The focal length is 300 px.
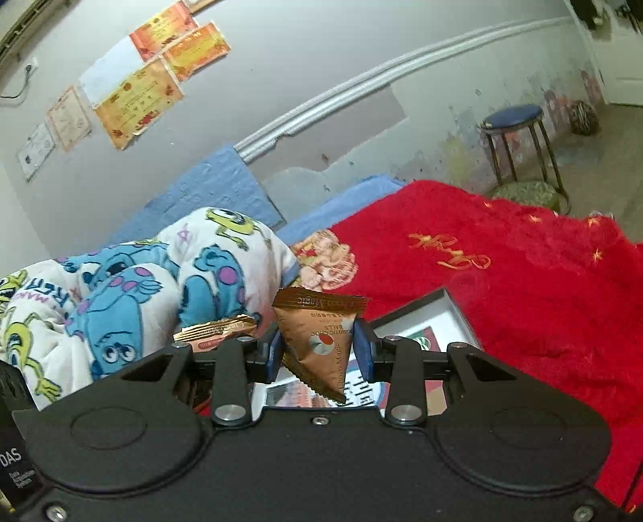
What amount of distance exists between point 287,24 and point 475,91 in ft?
3.187

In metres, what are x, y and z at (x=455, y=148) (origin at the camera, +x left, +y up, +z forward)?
(-0.667, 0.507, 1.301)

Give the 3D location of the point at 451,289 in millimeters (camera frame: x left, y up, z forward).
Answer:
(-188, -53, 395)

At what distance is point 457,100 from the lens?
1222 mm

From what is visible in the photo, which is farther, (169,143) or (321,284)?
(169,143)

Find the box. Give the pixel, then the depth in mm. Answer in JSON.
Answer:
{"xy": [426, 317], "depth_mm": 374}

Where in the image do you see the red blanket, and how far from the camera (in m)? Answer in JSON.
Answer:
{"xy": [523, 281], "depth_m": 0.328}

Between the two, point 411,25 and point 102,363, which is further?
point 411,25

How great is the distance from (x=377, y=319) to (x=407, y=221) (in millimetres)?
316

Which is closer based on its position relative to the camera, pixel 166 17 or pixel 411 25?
pixel 166 17

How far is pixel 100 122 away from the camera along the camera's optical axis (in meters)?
0.955

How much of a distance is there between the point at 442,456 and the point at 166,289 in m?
0.555

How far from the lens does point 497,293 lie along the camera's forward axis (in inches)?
13.37

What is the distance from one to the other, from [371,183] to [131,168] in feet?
3.257

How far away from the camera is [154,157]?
3.524 feet

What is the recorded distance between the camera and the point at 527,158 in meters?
1.378

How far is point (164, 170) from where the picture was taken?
1.103 m

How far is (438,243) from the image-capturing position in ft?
1.652

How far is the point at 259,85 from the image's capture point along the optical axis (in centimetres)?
107.0
